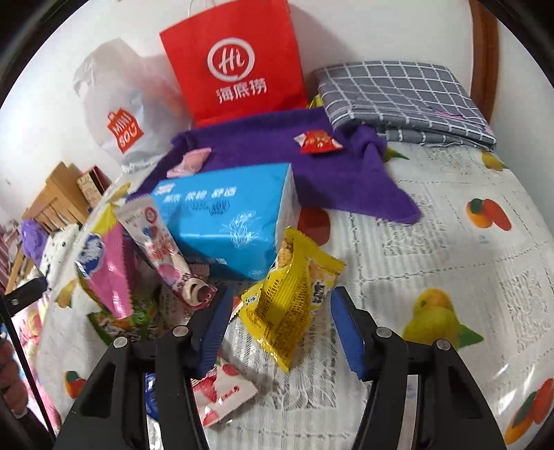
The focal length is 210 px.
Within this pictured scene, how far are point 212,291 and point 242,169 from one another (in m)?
0.106

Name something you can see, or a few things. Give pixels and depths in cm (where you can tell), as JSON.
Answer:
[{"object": "white-red packet", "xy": [222, 395], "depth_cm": 10.7}, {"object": "grey checked cloth", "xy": [402, 97], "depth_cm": 27.2}, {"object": "red candy", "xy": [319, 140], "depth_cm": 26.2}, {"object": "green packet", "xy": [121, 318]}, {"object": "pink-white packet", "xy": [163, 242], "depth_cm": 14.0}, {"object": "yellow packet", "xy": [291, 298], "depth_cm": 11.0}]

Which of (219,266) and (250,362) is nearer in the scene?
(250,362)

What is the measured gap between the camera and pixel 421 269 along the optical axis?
0.497 feet

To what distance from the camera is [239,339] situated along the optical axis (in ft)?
0.484

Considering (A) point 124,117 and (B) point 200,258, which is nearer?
(B) point 200,258

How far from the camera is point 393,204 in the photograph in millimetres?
182

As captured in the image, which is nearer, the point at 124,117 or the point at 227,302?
the point at 227,302

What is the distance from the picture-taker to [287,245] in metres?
0.113

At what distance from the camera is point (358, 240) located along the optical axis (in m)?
0.184

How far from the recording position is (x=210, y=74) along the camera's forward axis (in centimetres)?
28.4

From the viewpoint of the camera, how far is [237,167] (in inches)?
11.65

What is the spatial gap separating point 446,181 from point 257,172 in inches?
9.23

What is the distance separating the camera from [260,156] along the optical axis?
0.300m

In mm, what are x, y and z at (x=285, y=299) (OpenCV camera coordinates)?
(2, 34, 109)

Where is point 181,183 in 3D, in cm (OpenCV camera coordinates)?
(-9.9, -5.2, 19.2)

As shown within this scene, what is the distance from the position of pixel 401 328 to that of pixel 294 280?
0.306ft

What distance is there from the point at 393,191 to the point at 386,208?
0.059 feet
